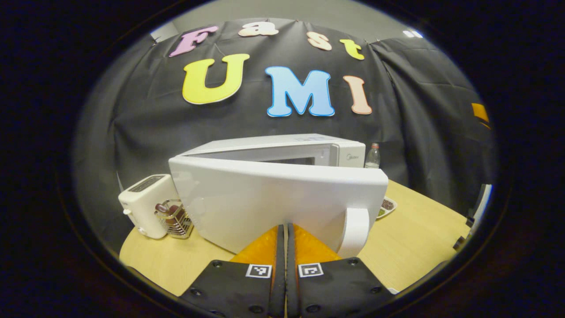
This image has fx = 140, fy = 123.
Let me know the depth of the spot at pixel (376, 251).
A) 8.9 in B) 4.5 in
A) 8.9 in
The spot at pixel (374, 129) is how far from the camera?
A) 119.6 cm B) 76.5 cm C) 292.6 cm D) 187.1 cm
B) 76.5 cm
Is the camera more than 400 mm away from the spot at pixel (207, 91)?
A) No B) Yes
B) Yes
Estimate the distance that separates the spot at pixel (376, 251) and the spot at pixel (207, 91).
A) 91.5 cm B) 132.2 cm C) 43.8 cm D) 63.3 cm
A) 91.5 cm
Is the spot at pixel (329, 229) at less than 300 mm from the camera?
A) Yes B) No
A) Yes
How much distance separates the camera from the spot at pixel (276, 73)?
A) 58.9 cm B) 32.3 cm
A) 58.9 cm
